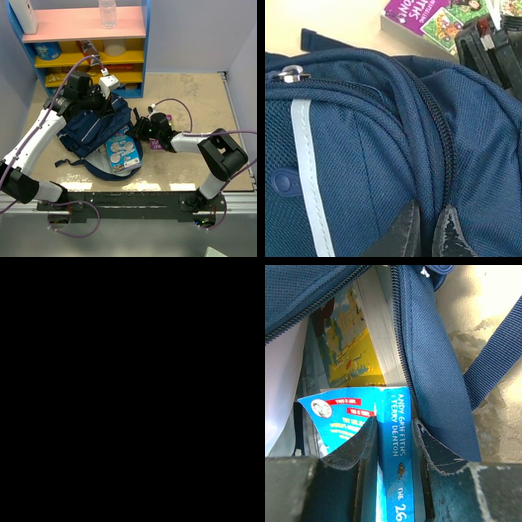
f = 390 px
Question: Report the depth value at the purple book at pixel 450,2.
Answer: The camera is 416 millimeters from the purple book at pixel 450,2.

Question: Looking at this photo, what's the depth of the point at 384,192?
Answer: Roughly 150 millimeters.

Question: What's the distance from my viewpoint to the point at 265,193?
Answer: 165 millimeters or so.

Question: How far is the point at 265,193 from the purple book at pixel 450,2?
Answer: About 319 millimeters, straight-line.

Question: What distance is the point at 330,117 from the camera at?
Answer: Somewhere near 155 millimeters.

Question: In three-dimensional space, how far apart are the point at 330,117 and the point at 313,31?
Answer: Approximately 302 millimeters.

